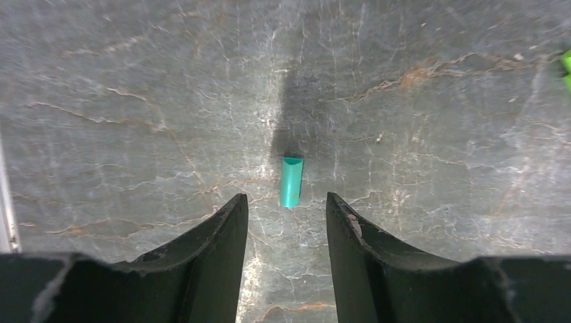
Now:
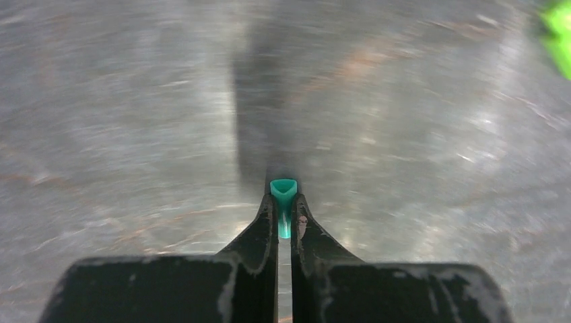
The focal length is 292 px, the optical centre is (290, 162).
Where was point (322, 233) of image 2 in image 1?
on the gripper
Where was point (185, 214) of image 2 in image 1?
[255, 178]
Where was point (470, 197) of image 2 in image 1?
[496, 206]
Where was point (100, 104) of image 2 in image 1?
[222, 78]
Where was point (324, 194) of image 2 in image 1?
[371, 180]
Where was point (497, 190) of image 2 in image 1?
[521, 204]
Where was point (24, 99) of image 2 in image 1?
[174, 66]
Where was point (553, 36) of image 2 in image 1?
[567, 72]
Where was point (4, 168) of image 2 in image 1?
[138, 116]
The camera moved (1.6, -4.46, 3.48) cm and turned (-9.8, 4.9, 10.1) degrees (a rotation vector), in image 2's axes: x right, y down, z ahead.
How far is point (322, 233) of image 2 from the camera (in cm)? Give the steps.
In image 1: it moves with the camera, so can't triangulate
Depth: about 9.2 cm
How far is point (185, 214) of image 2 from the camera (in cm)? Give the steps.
In image 1: (255, 178)
Lens distortion: small
Corrected for the turn = (255, 178) rotated by (9.8, -4.9, -10.1) degrees = (228, 136)
Disparity in y = 136 - 214 = -78 px
Pixels from centre = 136 - 162 = -26 px
Depth = (focal length * move down - pixels from centre * move ahead) / disparity = (292 * (-4.46) - (-26) * 3.48) / (-78) = (-1302.32 - (-90.48)) / (-78) = -1211.84 / (-78) = 15.5 cm
